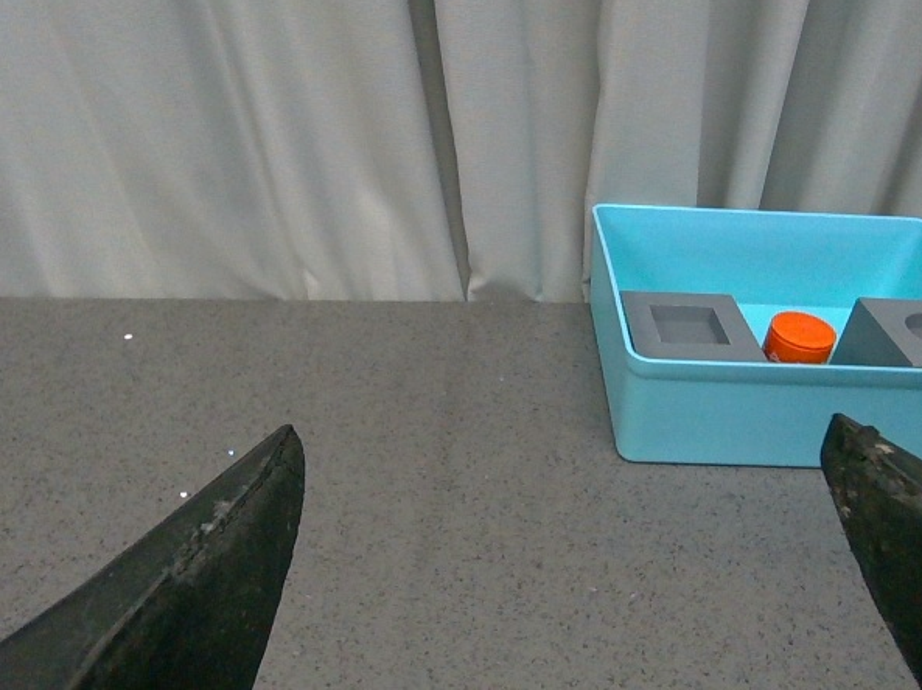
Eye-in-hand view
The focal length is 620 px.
What's the spacing between the jaw tips and the box at column 695, row 411? Answer: about 0.338 meters
